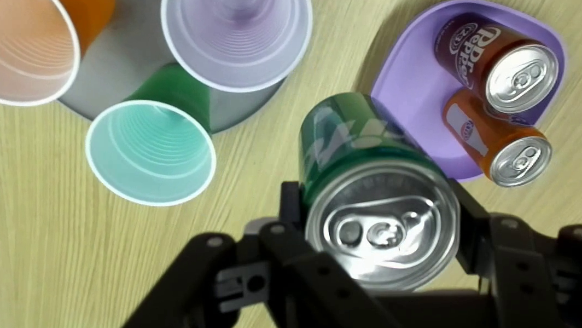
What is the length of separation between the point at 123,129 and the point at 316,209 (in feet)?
0.793

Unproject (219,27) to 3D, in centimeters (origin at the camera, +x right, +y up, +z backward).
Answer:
(-6.0, 11.6, -34.0)

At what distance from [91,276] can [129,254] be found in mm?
69

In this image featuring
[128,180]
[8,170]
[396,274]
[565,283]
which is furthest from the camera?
[8,170]

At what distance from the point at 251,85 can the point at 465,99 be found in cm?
22.9

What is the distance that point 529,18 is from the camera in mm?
371

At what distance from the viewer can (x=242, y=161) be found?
0.449m

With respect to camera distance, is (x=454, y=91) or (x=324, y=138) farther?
(x=454, y=91)

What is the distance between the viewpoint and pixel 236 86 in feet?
0.932

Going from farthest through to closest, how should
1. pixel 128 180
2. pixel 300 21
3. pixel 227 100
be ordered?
pixel 227 100
pixel 128 180
pixel 300 21

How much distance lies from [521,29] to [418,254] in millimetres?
333

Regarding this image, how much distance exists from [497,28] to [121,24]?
0.322 meters

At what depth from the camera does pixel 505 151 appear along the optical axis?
33.2cm

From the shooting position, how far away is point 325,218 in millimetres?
140

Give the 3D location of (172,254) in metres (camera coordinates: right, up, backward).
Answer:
(-0.154, -0.117, -0.523)

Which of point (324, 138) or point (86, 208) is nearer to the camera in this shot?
point (324, 138)

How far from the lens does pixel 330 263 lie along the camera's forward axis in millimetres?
100

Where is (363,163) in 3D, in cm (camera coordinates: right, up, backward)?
(2.4, 0.0, -13.5)

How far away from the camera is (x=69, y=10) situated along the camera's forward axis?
0.807 feet

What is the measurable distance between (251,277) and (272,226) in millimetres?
17

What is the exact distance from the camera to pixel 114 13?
354mm

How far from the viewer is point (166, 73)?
1.148 ft

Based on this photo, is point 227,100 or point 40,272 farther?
point 40,272
